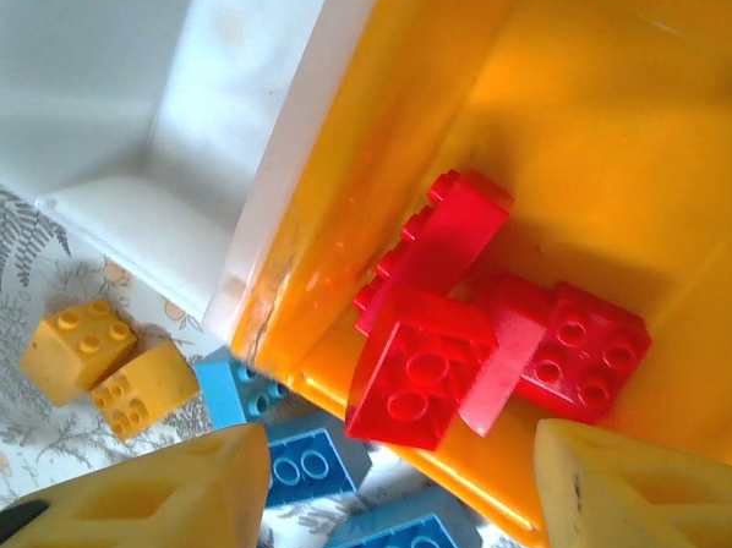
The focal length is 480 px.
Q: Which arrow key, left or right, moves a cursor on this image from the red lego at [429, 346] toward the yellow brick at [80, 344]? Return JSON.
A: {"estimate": "left"}
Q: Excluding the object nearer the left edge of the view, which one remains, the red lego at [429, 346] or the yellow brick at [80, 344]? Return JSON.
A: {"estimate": "the red lego"}
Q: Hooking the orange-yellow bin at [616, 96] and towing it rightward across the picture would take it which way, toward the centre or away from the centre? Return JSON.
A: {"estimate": "away from the centre"}
